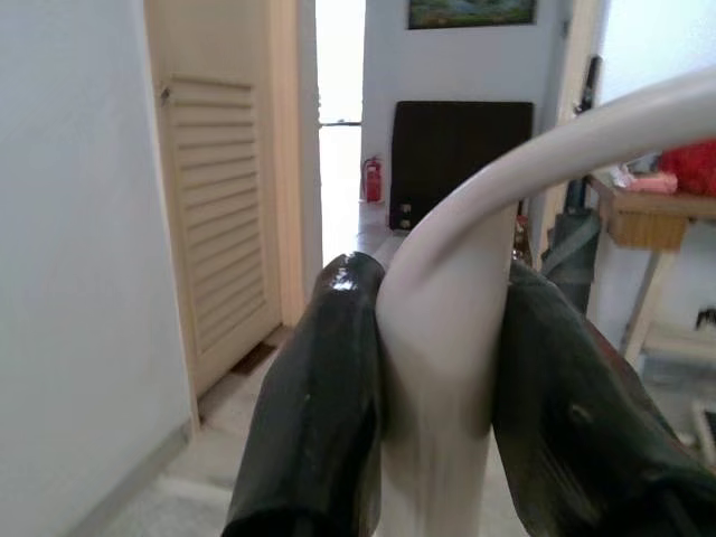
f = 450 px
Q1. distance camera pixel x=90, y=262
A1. approx. 0.833 metres

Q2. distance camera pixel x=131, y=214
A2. approx. 0.907 metres

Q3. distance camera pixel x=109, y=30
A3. approx. 0.828 metres

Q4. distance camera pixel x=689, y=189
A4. approx. 1.008 metres

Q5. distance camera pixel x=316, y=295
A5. approx. 0.077 metres

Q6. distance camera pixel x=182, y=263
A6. approx. 1.188 metres

